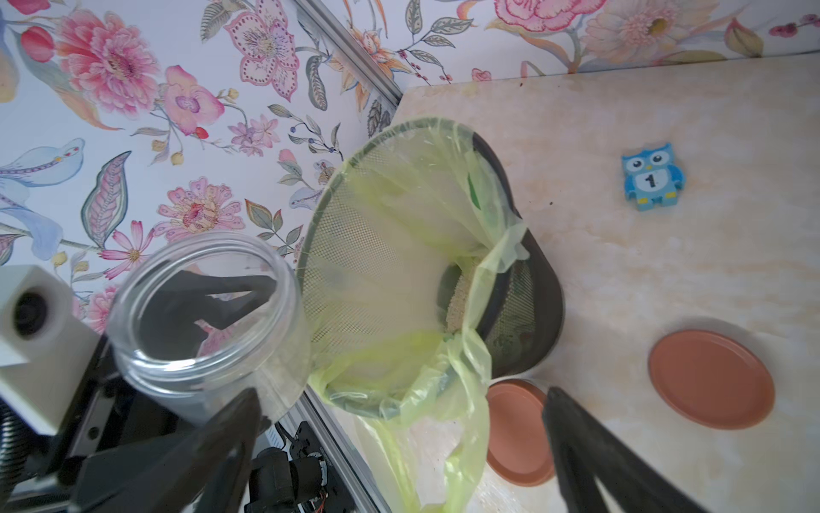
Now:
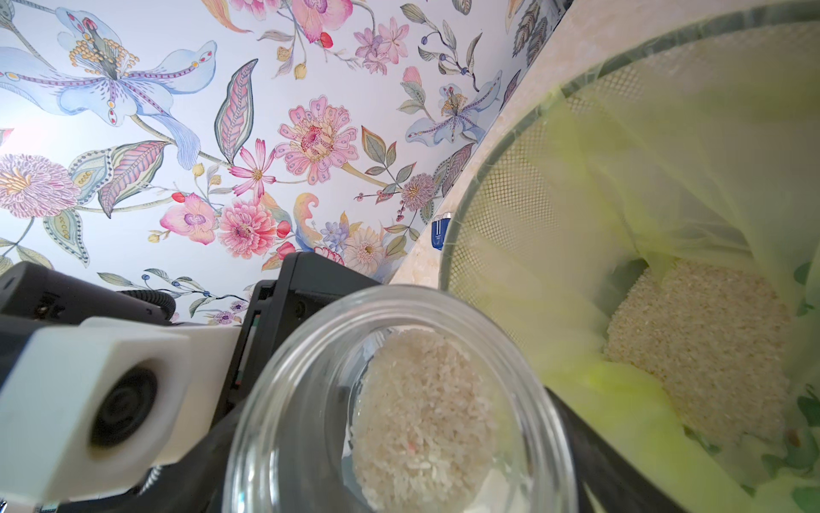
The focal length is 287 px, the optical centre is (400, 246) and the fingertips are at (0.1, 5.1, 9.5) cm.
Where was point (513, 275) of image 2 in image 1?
[356, 285]
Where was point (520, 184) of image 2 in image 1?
[347, 221]
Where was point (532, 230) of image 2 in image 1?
[364, 251]
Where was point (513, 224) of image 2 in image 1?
[350, 250]
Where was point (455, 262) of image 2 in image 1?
[306, 281]
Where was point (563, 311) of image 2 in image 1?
[407, 308]
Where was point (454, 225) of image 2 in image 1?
[302, 255]
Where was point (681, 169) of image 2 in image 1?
[430, 200]
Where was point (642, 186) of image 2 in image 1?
[418, 212]
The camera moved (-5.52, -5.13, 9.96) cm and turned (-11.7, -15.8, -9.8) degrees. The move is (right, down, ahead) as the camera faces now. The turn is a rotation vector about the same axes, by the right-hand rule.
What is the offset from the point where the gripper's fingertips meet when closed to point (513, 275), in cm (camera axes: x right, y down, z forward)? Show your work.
Match in image 1: (356, 285)
Lens distortion: small
Without the rotation = (356, 285) rotated by (11.7, 15.8, 9.8) degrees = (435, 225)
Shift in x = 435 - 513 = -78 px
Pixels from centre = 435 - 400 = 35 px
Depth = (focal length * move right - pixels from centre * move ahead) / shift = (287 * (-5.52) - 35 * 9.96) / (-78) = (-1584.24 - 348.6) / (-78) = -1932.84 / (-78) = 24.8 cm
Right of the camera = (x - centre x) * depth / focal length = (513 - 400) * 24.8 / 287 = 9.8 cm
Down from the camera = (y - centre y) * depth / focal length = (275 - 246) * 24.8 / 287 = 2.5 cm
Offset = (right, down, depth) - fingertips = (9.8, 2.5, 24.8) - (0.1, 5.1, 9.5) = (9.7, -2.6, 15.3) cm
If I closed now, would that point be between the fingertips? no
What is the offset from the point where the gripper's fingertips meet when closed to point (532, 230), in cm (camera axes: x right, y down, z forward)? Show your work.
Match in image 1: (364, 251)
Lens distortion: small
Without the rotation = (364, 251) rotated by (11.7, 15.8, 9.8) degrees = (448, 192)
Shift in x = 448 - 532 = -84 px
Pixels from centre = 448 - 400 = 48 px
Depth = (focal length * move right - pixels from centre * move ahead) / shift = (287 * (-5.52) - 48 * 9.96) / (-84) = (-1584.24 - 478.08) / (-84) = -2062.32 / (-84) = 24.6 cm
Right of the camera = (x - centre x) * depth / focal length = (532 - 400) * 24.6 / 287 = 11.3 cm
Down from the camera = (y - centre y) * depth / focal length = (230 - 246) * 24.6 / 287 = -1.4 cm
Offset = (right, down, depth) - fingertips = (11.3, -1.4, 24.6) - (0.1, 5.1, 9.5) = (11.2, -6.5, 15.1) cm
If I closed now, would that point be between the fingertips? no
